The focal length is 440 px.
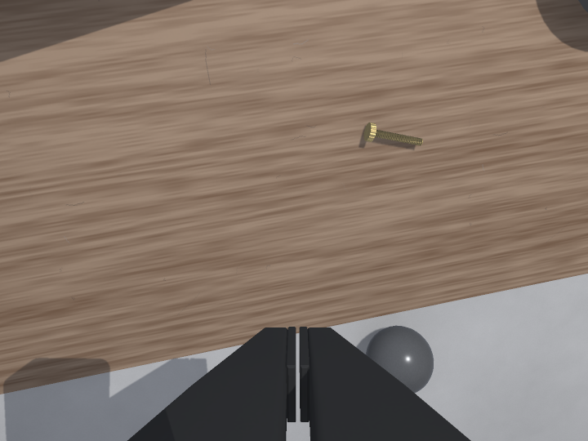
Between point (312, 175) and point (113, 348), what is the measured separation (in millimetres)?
149

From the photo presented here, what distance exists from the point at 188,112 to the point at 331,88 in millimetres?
71

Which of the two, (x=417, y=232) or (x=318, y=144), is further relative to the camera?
(x=417, y=232)

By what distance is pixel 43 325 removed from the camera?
23.7 centimetres

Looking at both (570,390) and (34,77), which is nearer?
(34,77)

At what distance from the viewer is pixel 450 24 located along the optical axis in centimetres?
21.7

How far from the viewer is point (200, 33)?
7.86 inches

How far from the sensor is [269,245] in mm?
242

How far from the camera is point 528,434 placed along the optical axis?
335 mm

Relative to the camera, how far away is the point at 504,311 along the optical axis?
0.947ft

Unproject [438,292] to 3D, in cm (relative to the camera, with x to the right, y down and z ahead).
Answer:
(8.9, 4.5, 27.2)

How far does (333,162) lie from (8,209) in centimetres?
16.3

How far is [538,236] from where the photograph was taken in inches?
10.62

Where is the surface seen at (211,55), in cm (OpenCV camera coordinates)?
(-3.9, -7.6, 20.4)

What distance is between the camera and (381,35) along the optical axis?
0.213m

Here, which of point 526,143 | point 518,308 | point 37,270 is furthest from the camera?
point 518,308

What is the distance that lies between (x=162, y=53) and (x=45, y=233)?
0.107 metres
